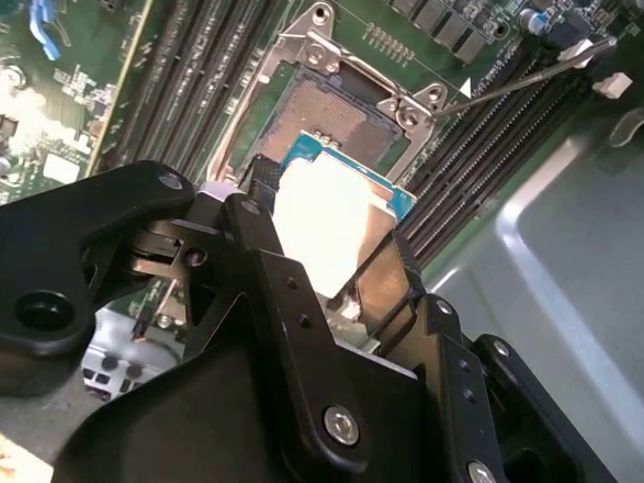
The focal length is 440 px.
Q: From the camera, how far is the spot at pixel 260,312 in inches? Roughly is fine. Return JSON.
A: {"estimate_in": 3}
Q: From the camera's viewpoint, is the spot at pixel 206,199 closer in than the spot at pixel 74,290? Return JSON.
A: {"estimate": false}
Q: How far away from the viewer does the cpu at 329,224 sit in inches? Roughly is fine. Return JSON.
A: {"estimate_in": 6}
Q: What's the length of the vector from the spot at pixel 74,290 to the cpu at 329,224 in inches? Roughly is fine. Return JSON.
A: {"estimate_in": 4}
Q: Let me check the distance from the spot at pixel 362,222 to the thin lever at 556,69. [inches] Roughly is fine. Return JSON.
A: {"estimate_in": 3}
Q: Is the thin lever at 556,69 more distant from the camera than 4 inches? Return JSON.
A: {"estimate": true}
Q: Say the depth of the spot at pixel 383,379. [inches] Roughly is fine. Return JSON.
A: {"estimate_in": 3}
